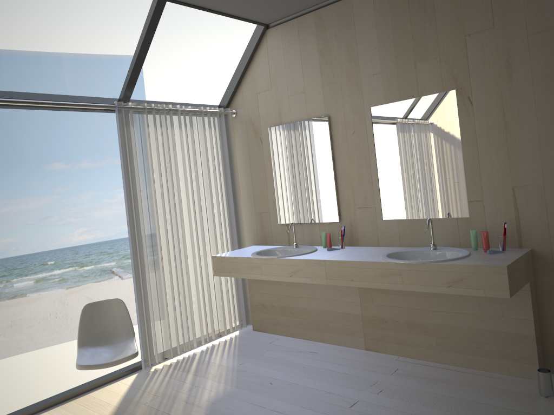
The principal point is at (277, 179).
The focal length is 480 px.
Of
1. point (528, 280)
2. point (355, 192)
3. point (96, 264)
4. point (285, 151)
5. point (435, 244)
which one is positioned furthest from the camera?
point (96, 264)

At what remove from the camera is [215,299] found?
167 inches

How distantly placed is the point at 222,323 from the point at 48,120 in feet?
35.1

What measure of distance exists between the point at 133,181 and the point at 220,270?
1050 millimetres

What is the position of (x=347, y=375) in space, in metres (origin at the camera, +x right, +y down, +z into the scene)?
(0.48, 1.33, 3.25)

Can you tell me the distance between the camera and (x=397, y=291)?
345 centimetres

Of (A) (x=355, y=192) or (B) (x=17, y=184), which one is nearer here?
(A) (x=355, y=192)

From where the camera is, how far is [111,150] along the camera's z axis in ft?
45.0

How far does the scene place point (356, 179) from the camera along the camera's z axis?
377cm

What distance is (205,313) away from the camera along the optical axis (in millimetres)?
4138

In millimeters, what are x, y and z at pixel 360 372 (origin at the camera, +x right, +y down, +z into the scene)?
(566, 1323, 3267)

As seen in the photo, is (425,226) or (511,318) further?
(425,226)

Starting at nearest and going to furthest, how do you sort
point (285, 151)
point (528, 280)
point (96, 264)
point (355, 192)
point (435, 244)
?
1. point (528, 280)
2. point (435, 244)
3. point (355, 192)
4. point (285, 151)
5. point (96, 264)

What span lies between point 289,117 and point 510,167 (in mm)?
1849

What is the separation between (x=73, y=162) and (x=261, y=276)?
1095 centimetres

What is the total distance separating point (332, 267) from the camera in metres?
3.32

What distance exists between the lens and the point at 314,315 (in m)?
3.97

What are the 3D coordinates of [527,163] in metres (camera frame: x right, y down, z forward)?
(1.55, -0.09, 2.96)

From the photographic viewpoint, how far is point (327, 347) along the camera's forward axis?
12.5 feet

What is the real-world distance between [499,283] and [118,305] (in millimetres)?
2425

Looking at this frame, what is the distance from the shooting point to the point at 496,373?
9.95 feet

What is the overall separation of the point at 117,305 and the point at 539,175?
2868 millimetres

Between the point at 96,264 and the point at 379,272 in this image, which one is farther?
the point at 96,264
